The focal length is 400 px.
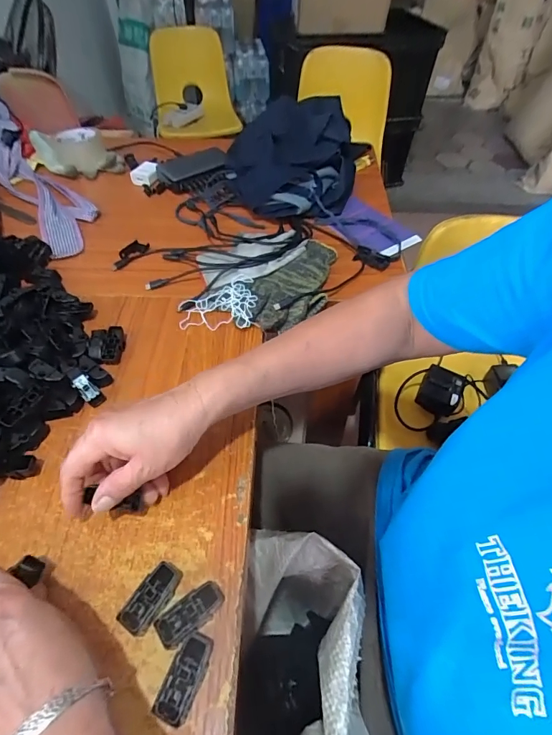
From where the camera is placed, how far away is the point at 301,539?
0.399 m

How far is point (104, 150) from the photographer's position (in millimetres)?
752

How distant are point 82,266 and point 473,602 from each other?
0.600 m

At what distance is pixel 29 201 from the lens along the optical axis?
0.685 metres

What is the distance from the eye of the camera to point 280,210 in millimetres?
650

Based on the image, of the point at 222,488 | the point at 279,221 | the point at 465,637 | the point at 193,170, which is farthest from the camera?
the point at 193,170

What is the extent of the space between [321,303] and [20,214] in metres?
0.527

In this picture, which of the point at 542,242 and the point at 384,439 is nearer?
the point at 542,242

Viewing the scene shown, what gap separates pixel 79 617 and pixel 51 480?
12.8 centimetres

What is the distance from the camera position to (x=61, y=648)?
0.241 meters

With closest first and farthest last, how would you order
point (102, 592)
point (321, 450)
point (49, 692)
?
point (49, 692), point (102, 592), point (321, 450)

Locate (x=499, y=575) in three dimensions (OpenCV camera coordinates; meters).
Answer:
(0.139, 0.130, 0.250)

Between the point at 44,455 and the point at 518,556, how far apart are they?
0.408m

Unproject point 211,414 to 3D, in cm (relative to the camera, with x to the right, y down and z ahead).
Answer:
(-5.1, 3.8, 32.2)

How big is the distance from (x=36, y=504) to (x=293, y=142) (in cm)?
69.1

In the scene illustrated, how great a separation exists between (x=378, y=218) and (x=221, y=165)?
301 millimetres

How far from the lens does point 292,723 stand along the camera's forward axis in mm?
595

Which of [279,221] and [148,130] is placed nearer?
[279,221]

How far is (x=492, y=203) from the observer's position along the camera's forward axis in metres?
2.133

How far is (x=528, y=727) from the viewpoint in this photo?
0.671 feet

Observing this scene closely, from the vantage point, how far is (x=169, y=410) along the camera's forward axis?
12.45 inches

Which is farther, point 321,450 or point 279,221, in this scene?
point 279,221

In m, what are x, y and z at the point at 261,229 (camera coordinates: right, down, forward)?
(-0.024, -0.222, 0.647)
